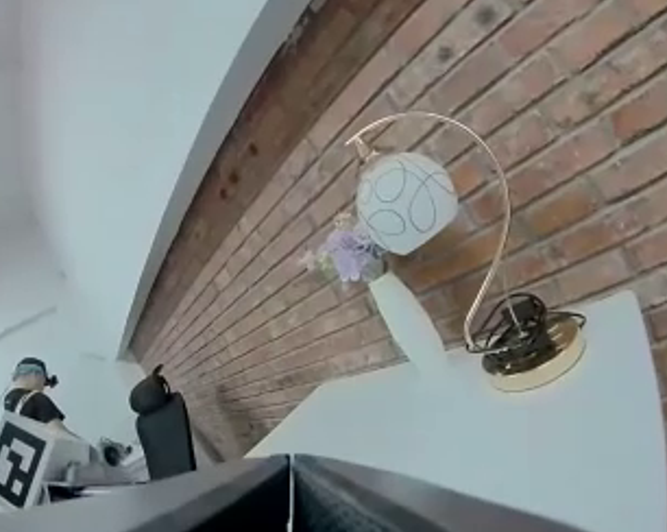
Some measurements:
How far is the surface at <552, 461> from where the picture was taken? I need it in cm. Number only. -> 27.3
How far off is the surface at <11, 441> from whoever took this picture? I need it in cm. Number only. -> 14.6
Is the surface at <223, 20> nearer the camera than the surface at <138, 380>, or is it the reverse? -> surface at <223, 20>
depth check: the surface at <282, 330> vs the surface at <110, 347>, which is farther -> surface at <110, 347>
camera to the surface at <585, 236> distance pls
I need it in cm. Number only. -> 45.3
Give an estimate of the distance between the surface at <11, 441> and the surface at <138, 380>. I need it in cm. Number only. -> 296.0
